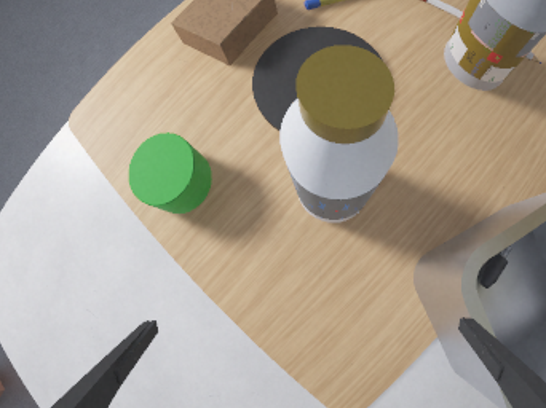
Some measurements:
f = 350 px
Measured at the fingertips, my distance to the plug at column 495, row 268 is 0.167 meters.
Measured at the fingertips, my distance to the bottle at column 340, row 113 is 0.067 meters.
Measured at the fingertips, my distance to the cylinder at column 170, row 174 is 0.149 meters.
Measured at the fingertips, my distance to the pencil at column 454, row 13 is 0.291 meters.
